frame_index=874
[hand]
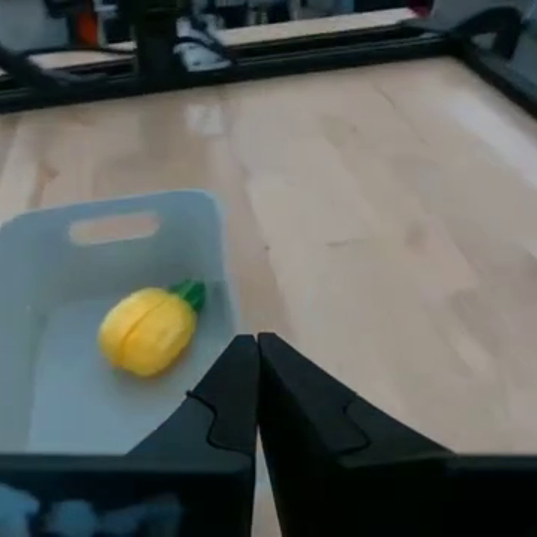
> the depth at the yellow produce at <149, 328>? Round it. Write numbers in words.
Eleven inches
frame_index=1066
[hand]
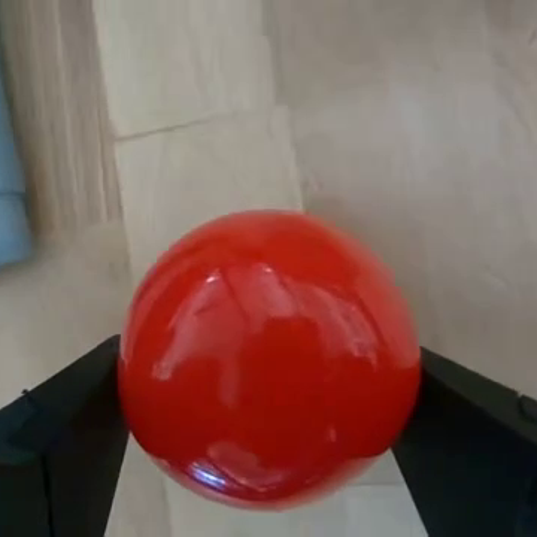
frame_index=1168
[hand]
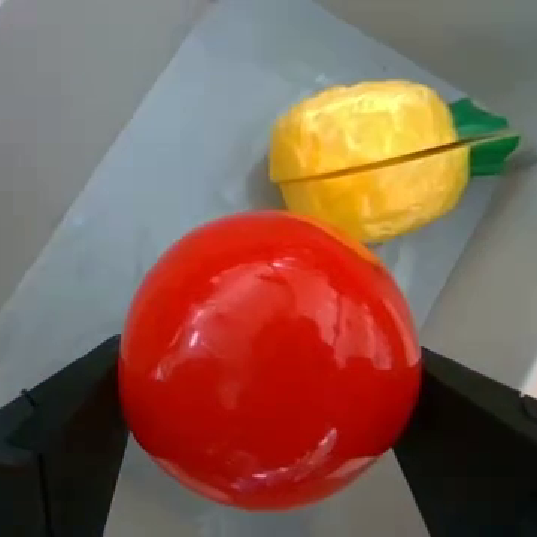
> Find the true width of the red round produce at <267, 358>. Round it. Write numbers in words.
Two inches
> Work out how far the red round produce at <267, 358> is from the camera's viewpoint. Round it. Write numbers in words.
Three inches
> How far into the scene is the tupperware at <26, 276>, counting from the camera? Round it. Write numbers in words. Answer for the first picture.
Twelve inches
